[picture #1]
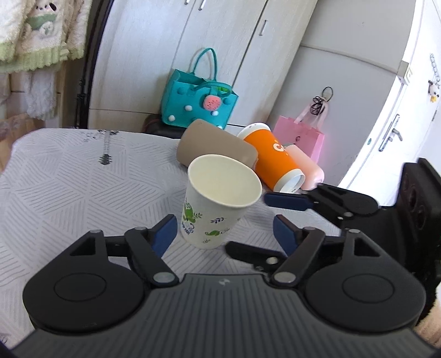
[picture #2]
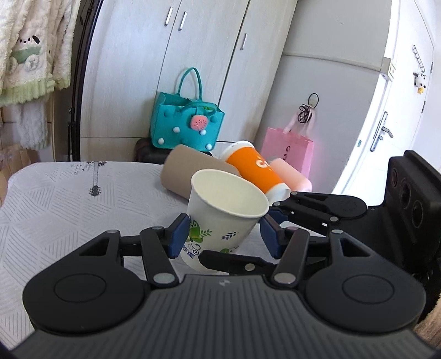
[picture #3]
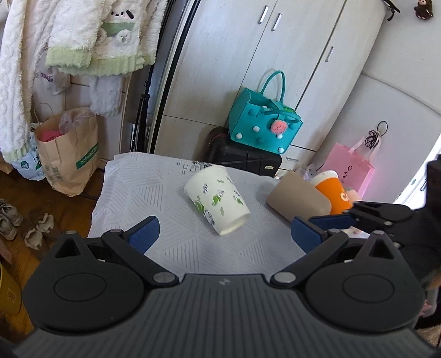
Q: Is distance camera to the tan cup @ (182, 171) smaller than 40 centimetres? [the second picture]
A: Yes.
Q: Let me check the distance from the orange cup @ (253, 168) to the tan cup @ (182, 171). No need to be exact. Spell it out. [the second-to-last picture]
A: Thirteen centimetres.
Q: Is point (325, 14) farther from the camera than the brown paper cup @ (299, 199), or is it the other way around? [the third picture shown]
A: Point (325, 14).
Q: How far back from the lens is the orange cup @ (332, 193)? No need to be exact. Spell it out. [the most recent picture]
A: Thirty-eight centimetres.
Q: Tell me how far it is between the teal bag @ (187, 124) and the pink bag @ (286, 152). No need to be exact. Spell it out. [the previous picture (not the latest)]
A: Fifty-three centimetres.
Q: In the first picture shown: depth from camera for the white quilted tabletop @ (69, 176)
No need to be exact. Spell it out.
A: Twenty centimetres.
